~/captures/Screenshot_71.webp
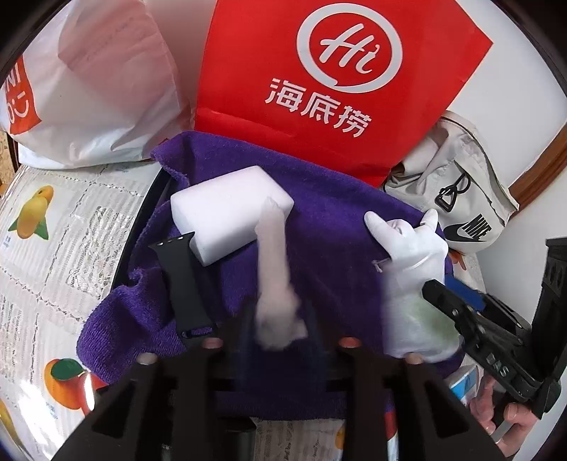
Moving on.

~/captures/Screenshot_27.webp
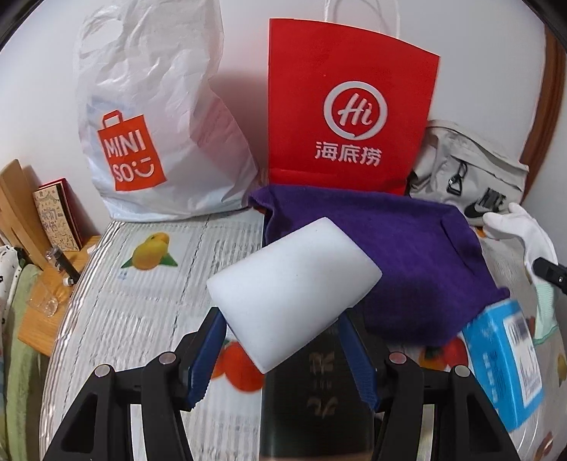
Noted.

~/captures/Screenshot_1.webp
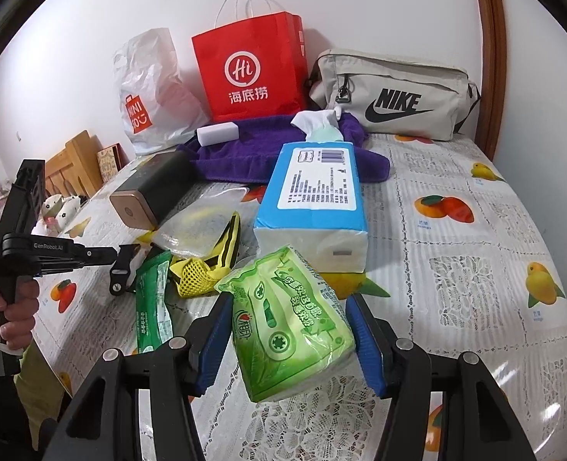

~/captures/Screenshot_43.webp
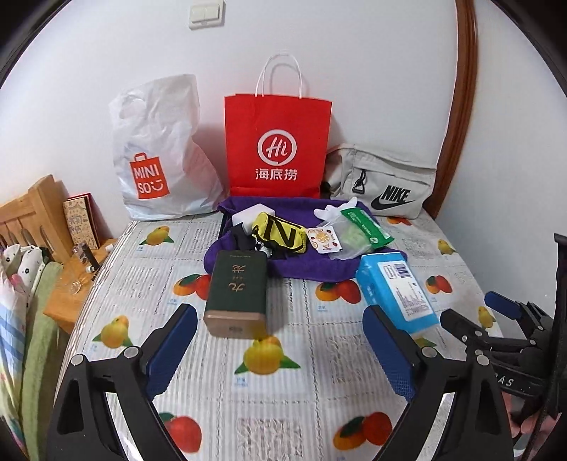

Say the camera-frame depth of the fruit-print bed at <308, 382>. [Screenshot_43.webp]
248 mm
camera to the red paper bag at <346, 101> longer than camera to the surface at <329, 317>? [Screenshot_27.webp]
yes
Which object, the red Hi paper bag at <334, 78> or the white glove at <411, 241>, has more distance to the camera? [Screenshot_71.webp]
the white glove
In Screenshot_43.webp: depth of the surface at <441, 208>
670 mm
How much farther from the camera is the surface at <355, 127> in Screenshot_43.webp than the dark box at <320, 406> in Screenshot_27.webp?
416 mm
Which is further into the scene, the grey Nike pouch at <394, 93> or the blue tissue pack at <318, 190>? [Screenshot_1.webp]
the grey Nike pouch
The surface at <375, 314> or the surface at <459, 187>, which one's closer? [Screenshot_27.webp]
the surface at <375, 314>
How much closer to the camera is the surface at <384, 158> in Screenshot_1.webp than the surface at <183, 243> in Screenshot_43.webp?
126 mm
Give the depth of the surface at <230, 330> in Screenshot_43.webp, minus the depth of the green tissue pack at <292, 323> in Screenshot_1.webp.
171 mm
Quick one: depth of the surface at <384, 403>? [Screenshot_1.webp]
116 mm
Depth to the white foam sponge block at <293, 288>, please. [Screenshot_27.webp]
107 mm
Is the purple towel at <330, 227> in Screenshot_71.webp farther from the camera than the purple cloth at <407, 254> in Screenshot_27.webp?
no
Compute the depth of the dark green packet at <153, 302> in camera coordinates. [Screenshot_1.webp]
189 mm
